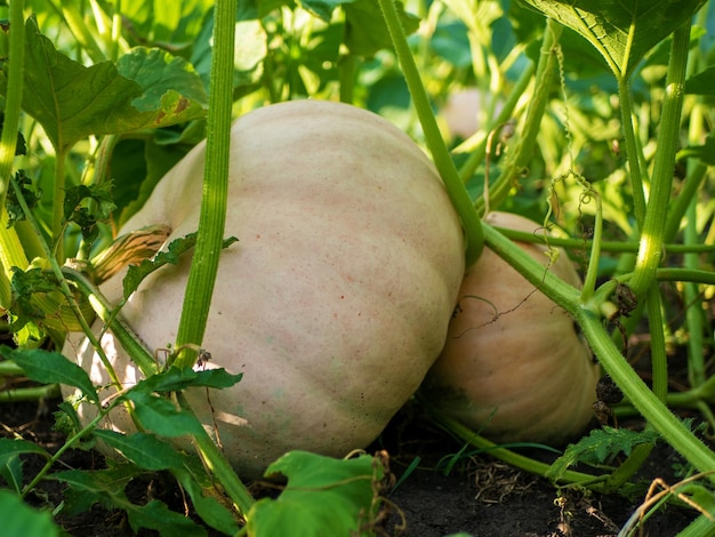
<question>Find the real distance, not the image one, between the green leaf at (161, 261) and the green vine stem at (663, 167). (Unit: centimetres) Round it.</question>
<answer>42</answer>
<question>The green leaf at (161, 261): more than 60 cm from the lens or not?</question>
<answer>Yes</answer>
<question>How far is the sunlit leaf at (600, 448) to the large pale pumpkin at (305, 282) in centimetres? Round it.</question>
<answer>27</answer>
